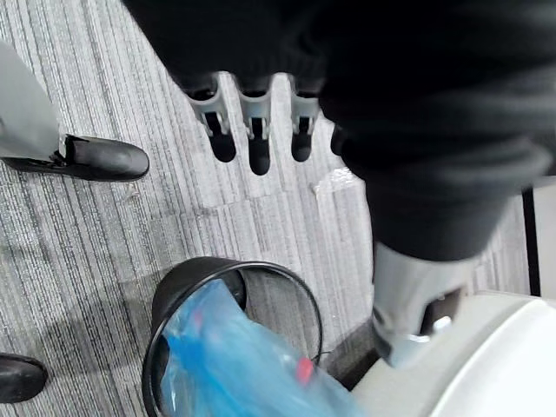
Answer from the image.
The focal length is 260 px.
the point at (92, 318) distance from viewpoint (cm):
44.7
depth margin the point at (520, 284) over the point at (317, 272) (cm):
69.9
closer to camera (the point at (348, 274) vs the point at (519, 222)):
point at (348, 274)
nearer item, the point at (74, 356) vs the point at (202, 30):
point at (202, 30)
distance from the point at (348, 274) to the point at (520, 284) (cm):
126.2
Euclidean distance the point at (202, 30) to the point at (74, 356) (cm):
57.5
